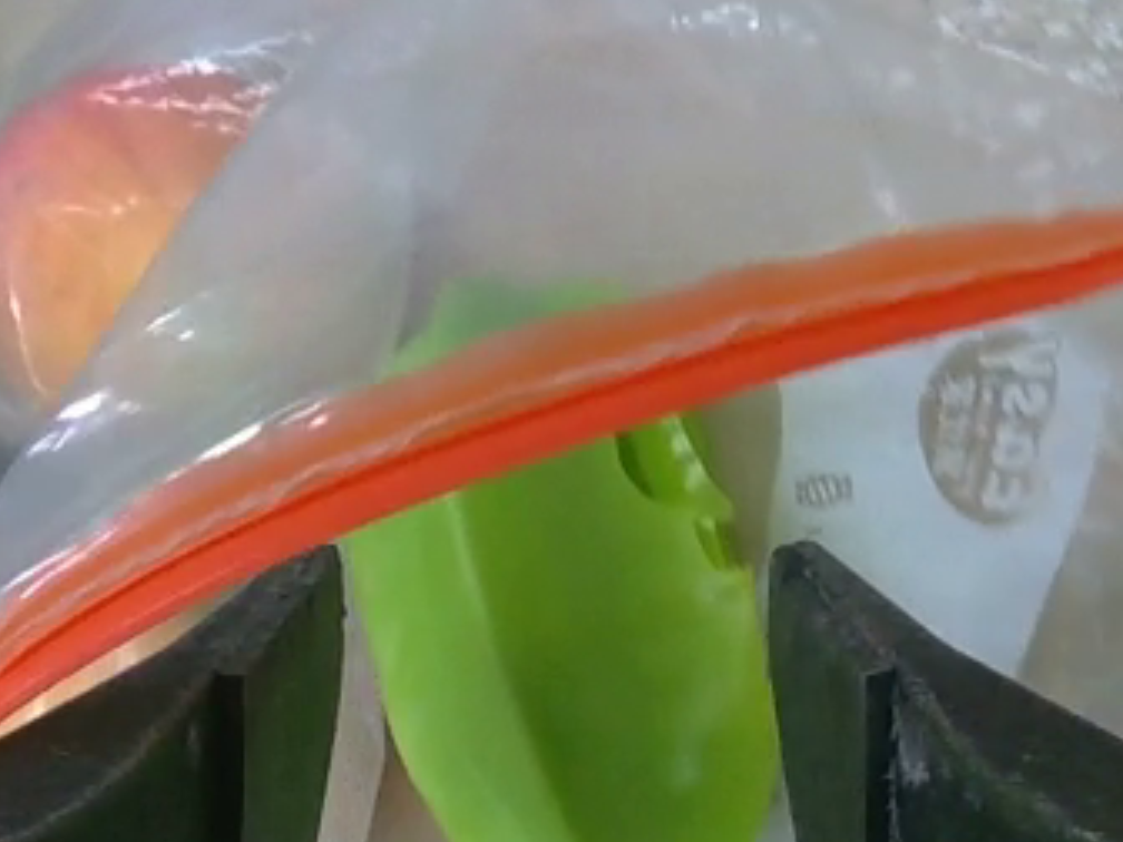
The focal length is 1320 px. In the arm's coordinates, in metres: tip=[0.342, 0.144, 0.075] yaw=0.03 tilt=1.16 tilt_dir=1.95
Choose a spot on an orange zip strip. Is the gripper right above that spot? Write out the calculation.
Orange zip strip: pixel (643, 372)
Spot straight below the gripper: (718, 575)
Offset right in the picture ≈ 0.008 m, after correcting for the viewing angle (in raw pixels, the point is left of the landing spot)
Offset up in the picture ≈ 0.023 m
Picture right, in the arm's axes = (cos(yaw), sin(yaw)) = (cos(0.03), sin(0.03)) = (1.000, 0.030)
Picture up, in the arm's axes = (-sin(yaw), cos(yaw)) = (-0.030, 1.000)
Move = offset right × picture right + offset up × picture up = 0.008 × (1.000, 0.030) + 0.023 × (-0.030, 1.000) = (0.007, 0.023) m
Goal = tip + move = (0.342, 0.144) + (0.007, 0.023) = (0.349, 0.167) m
Length of the move = √(0.007² + 0.023²) = 0.024 m
Lined up (within 0.02 m)? 0.024 ≥ 0.02, so no
